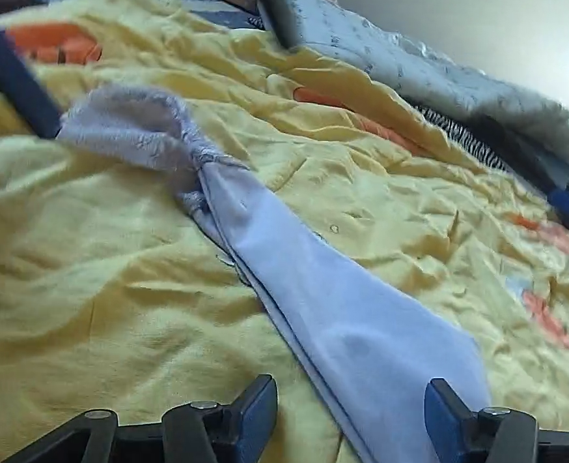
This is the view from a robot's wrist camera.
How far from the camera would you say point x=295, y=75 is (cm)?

52.4 cm

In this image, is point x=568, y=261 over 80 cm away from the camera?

no

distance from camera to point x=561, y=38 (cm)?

165.9 cm

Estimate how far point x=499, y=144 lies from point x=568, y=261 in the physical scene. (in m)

0.450 m

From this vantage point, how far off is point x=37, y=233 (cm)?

17.3 cm

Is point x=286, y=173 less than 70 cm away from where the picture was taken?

yes

